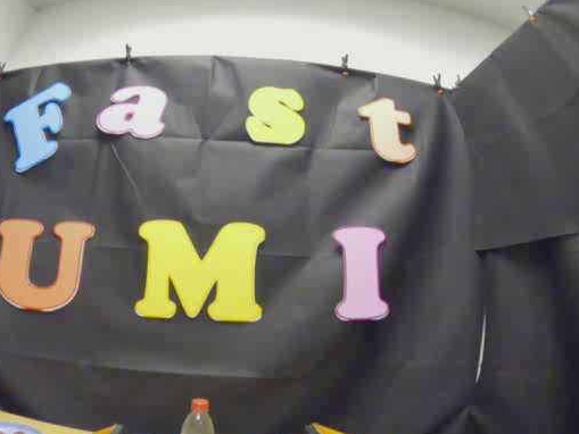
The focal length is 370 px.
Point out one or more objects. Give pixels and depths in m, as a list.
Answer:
- blue plate (30, 431): 0.525 m

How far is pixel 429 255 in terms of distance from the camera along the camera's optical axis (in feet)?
3.591

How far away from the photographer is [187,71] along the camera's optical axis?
117.0cm

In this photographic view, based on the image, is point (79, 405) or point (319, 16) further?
point (319, 16)

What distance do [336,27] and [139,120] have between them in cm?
97.0

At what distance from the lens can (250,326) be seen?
96.3 centimetres

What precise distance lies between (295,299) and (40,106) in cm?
115.3

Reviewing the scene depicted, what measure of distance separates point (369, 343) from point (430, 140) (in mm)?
817

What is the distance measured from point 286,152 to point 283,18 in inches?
31.33

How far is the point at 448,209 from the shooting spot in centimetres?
114.3

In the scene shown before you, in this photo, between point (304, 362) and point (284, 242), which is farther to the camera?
point (284, 242)

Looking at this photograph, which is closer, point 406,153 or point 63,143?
point 63,143

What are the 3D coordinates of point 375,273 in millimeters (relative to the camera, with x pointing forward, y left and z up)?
(1064, -261, -184)

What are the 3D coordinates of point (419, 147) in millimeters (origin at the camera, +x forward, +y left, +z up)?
(1226, -464, 293)

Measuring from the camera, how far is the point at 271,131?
3.785 feet

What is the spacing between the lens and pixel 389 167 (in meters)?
1.193

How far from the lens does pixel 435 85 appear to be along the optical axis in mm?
1340

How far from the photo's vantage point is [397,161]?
3.937 ft
